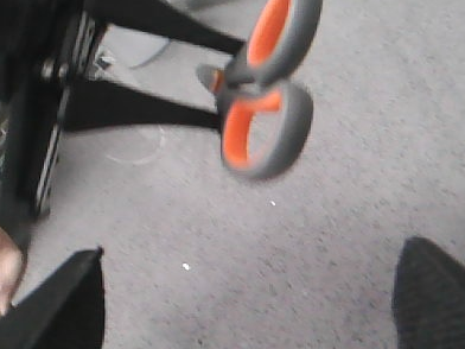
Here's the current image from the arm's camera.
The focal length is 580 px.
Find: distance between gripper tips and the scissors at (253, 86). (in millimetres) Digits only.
139
